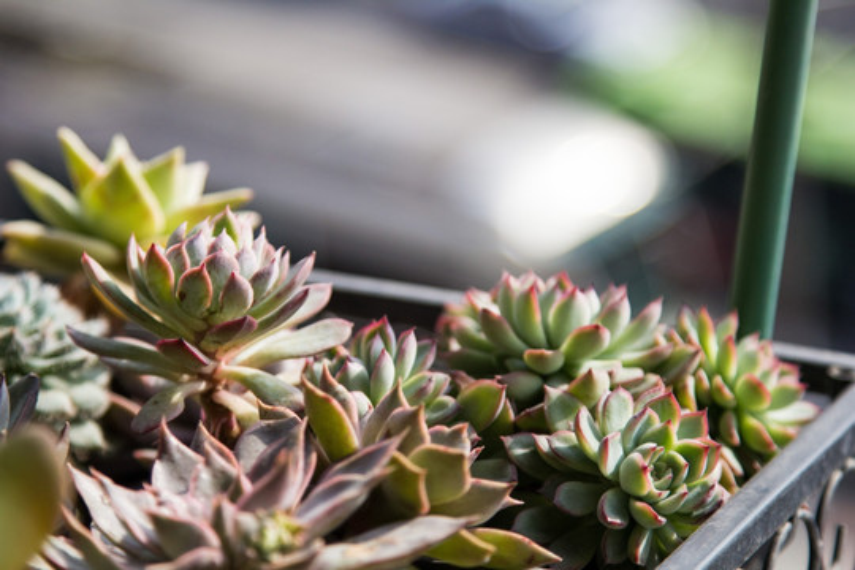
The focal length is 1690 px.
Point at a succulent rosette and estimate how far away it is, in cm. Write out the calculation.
Location: (214, 320)
Opposite edges: (72, 330), (350, 326)
Size in pixels = √((350 - 72)² + (330 - 326)²) = 278 px
Actual size ≈ 7.4 cm
Distance from the camera = focal length · actual size / size in pixels = 1690 · 7.4 / 278 = 45.0 cm
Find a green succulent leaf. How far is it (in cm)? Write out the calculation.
Location: (122, 203)
Opposite edges: (100, 178), (151, 235)
Size in pixels = √((151 - 100)² + (235 - 178)²) = 76 px
Actual size ≈ 2.6 cm
Distance from the camera = focal length · actual size / size in pixels = 1690 · 2.6 / 76 = 57.8 cm
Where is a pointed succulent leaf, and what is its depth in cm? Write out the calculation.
Location: (296, 342)
Opposite edges: (235, 361), (352, 326)
Size in pixels = √((352 - 235)² + (361 - 326)²) = 122 px
Actual size ≈ 3.4 cm
Distance from the camera = focal length · actual size / size in pixels = 1690 · 3.4 / 122 = 47.1 cm
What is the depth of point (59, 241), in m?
0.576
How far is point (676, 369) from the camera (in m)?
0.494
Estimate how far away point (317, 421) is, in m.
0.412
